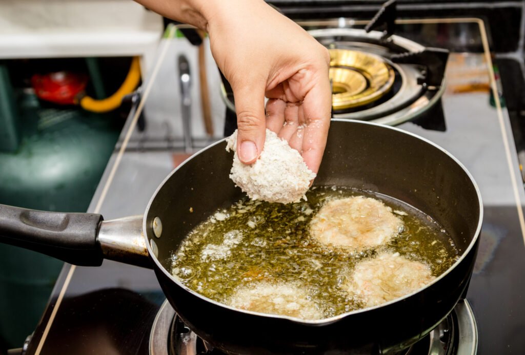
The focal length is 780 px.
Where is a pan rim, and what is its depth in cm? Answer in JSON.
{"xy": [342, 315], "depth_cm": 48.0}
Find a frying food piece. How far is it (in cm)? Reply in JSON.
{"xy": [276, 300], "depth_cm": 58.3}
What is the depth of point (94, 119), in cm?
118.9
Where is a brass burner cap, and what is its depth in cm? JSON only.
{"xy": [358, 78], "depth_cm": 80.6}
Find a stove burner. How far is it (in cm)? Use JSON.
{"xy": [404, 70], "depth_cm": 81.4}
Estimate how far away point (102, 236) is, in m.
0.573
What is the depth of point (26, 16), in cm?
110.7
